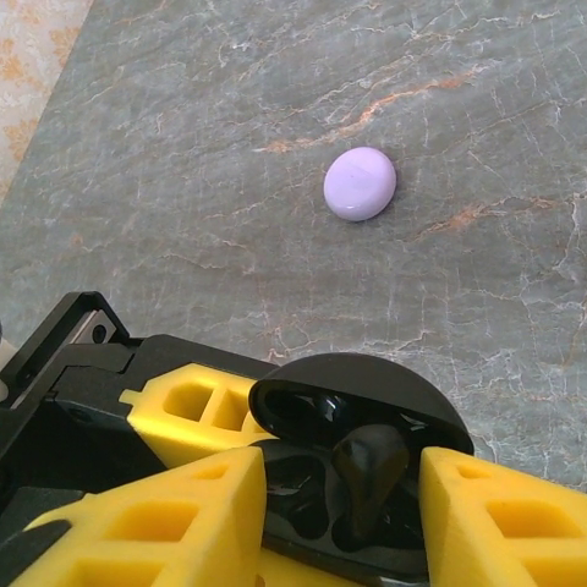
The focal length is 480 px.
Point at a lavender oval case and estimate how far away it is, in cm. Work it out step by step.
Pixel: (358, 184)
Edge pixels: (332, 211), (387, 157)
Size in the image = sqrt((387 - 332)**2 + (211 - 157)**2) = 77 px
Actual size ~ 4.9 cm
Depth = focal length * actual size / size in the image = 480 * 4.9 / 77 = 30.5 cm
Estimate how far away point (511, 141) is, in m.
0.287
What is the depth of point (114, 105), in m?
0.502
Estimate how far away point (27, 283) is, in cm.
48.8
